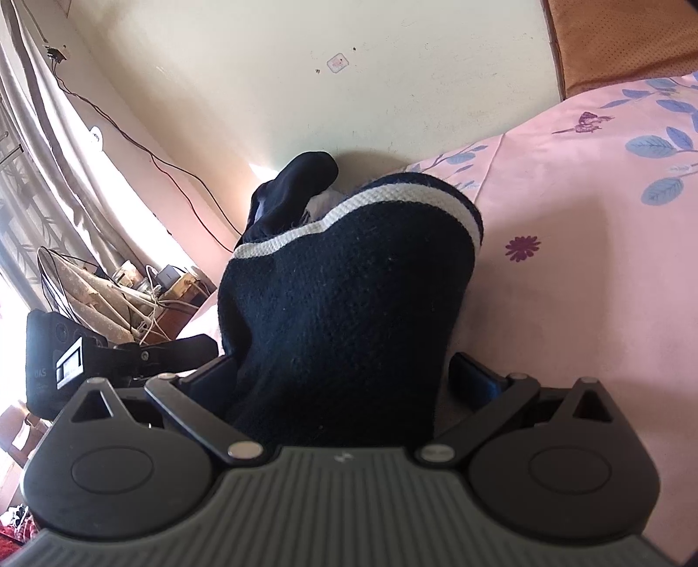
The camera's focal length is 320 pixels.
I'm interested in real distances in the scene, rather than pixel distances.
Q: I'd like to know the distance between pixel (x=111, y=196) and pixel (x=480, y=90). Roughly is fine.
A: about 94 cm
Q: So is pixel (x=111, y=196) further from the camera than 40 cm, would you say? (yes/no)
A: yes
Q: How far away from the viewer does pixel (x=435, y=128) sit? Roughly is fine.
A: about 42 cm
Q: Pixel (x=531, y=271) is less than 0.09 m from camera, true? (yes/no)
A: no
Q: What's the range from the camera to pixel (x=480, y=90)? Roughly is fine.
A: about 35 cm
